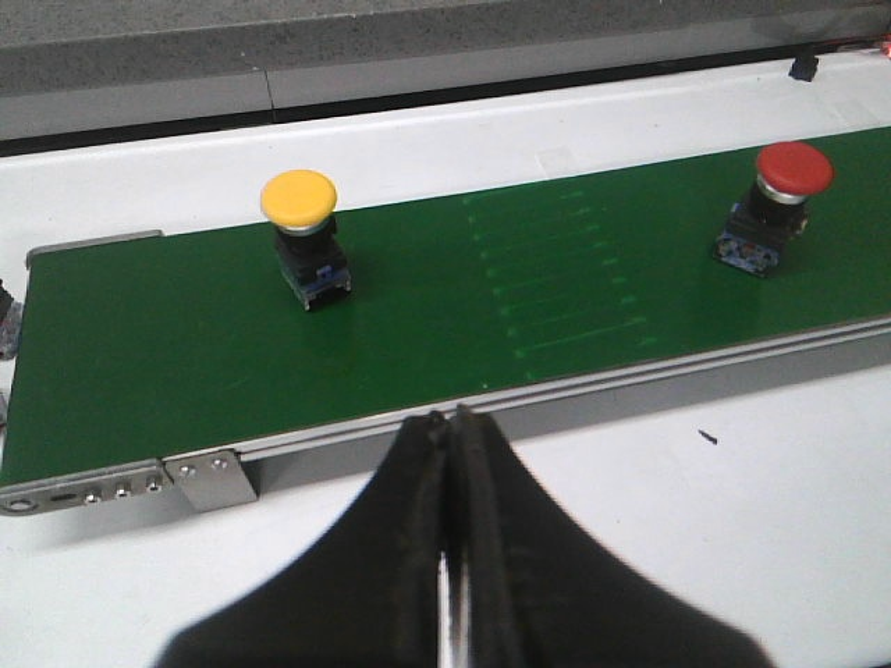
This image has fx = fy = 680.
Query: Splitting the image down the middle and listing items per half, on which half's list, left or right, does the yellow button located at column 298, row 198 not appear? Answer in JSON.
Result: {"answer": "right"}
Query: Rotate this image 180 degrees: would the metal bracket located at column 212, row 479 then appear lower than the yellow button located at column 298, row 198? Answer in JSON.
Result: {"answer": "no"}
Query: If the arm reached for the image centre instead of the metal bracket, which way would it need to shift to reach the metal bracket, left or right? Answer in JSON.
Result: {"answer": "left"}
Query: Where would the metal bracket land, top or bottom, once the image is given a quarter-turn counterclockwise? Answer in JSON.
Result: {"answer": "bottom"}
